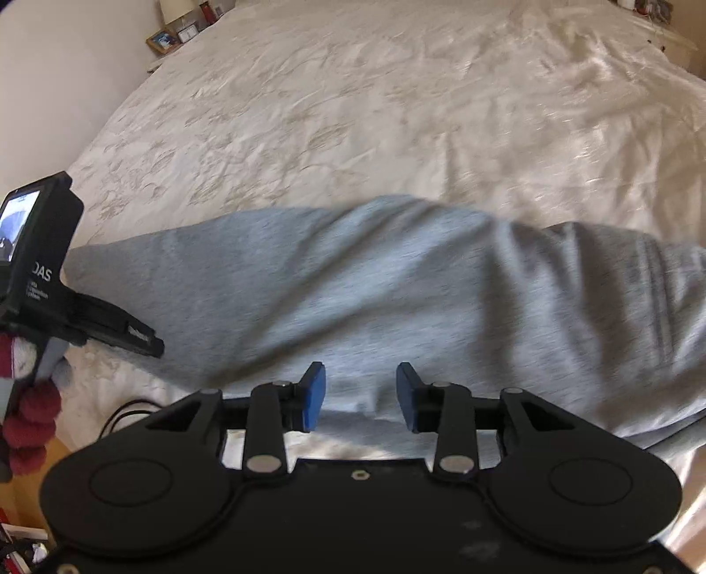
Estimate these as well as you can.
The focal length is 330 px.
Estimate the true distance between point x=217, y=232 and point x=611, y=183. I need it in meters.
0.433 m
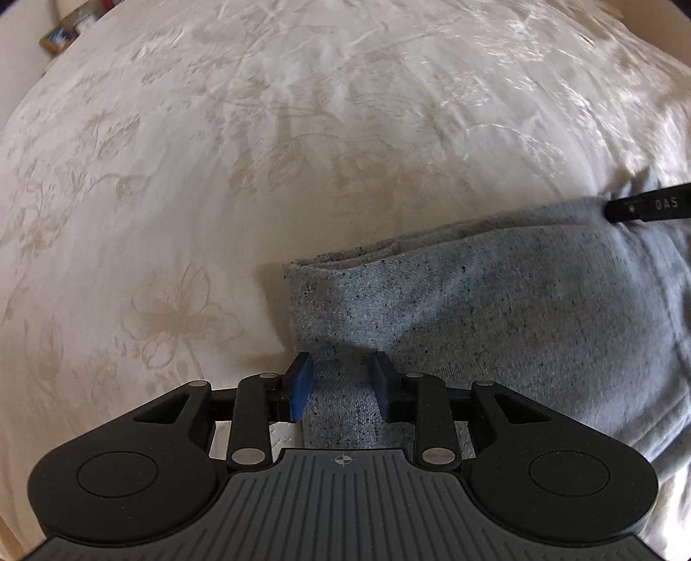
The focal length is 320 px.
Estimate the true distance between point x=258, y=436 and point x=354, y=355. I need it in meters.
0.083 m
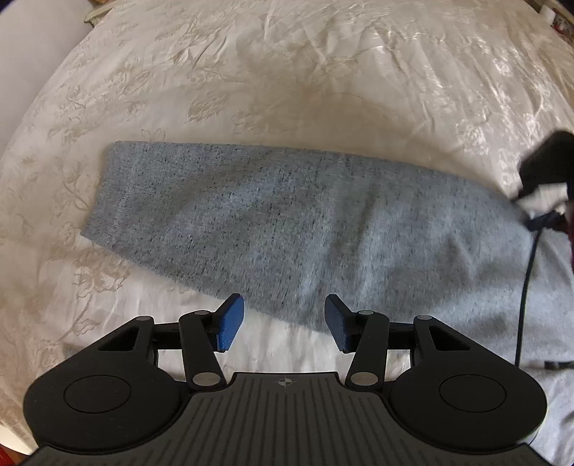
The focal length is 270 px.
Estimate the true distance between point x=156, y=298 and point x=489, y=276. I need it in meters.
0.330 m
